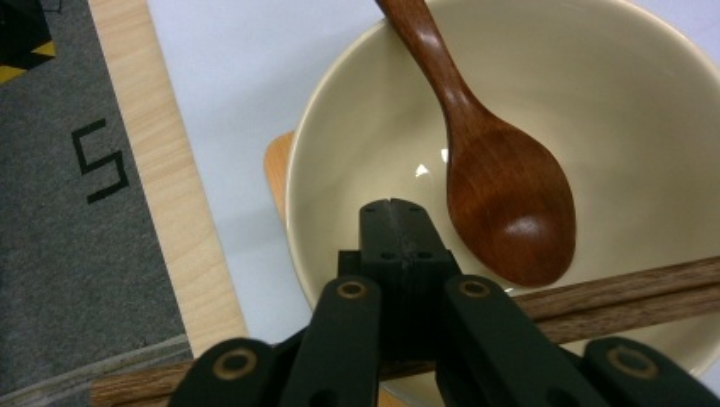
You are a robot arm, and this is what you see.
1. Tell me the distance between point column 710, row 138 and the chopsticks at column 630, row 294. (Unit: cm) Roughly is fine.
Looks like 5 centimeters.
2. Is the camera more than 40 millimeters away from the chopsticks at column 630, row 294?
Yes
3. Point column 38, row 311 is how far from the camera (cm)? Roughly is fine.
About 89 centimeters from the camera.
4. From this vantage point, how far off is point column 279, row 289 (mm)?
About 170 millimeters from the camera.
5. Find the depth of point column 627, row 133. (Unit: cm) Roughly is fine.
12 centimeters or so.
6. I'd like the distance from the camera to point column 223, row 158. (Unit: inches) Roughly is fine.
Point column 223, row 158 sits about 7 inches away.
